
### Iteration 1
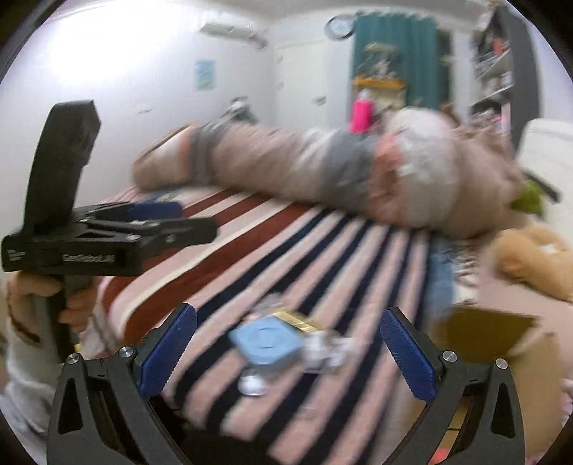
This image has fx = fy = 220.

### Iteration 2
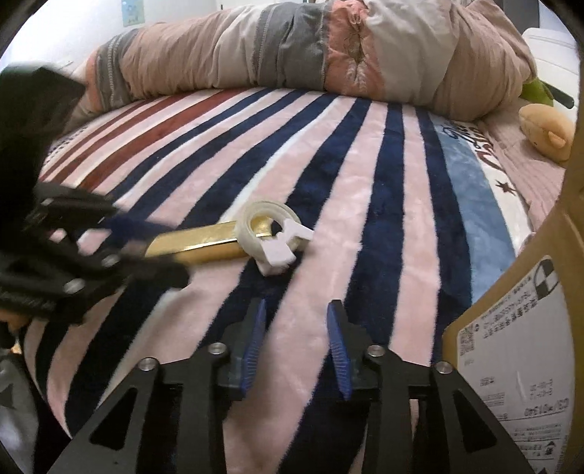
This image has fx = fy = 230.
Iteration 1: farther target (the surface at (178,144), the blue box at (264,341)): the surface at (178,144)
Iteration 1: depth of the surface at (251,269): 463 mm
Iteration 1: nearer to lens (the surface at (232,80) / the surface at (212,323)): the surface at (212,323)
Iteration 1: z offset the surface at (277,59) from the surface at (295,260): 2105 mm
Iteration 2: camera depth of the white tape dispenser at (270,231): 151 mm
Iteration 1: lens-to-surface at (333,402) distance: 232 mm
